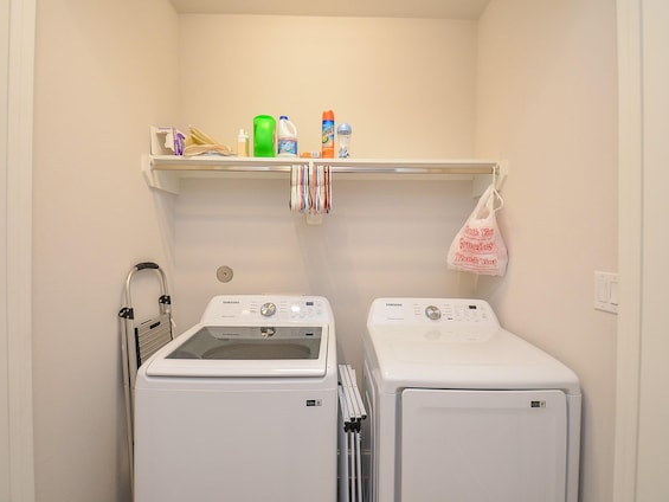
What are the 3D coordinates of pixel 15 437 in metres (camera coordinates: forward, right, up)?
(0.86, -0.94, -0.55)

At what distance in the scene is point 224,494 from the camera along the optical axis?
3.38ft

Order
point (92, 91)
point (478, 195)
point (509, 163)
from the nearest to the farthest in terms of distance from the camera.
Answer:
point (92, 91) → point (509, 163) → point (478, 195)

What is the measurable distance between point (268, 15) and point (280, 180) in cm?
106

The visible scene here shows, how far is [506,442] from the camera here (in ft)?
3.19

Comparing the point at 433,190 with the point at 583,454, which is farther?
the point at 433,190

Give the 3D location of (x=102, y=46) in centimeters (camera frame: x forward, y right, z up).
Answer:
(123, -98, 86)

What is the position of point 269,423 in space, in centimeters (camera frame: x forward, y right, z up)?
(103, -23, -61)

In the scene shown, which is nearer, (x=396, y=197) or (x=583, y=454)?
(x=583, y=454)

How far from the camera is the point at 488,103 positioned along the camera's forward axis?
1726 millimetres

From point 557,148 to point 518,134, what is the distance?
31cm

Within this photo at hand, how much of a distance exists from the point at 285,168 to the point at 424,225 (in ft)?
3.12

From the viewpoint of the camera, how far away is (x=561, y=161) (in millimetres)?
1144

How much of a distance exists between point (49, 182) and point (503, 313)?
2.06 metres

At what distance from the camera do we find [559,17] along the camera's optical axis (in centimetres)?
116

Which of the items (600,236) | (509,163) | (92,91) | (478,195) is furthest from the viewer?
(478,195)

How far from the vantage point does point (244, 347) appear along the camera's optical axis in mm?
1342

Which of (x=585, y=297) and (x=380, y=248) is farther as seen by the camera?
(x=380, y=248)

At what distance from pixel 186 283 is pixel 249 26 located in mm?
1716

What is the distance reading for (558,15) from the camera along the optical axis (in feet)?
3.83

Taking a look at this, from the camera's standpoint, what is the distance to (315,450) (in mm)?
1027

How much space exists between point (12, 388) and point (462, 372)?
139 centimetres

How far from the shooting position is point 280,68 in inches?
74.3
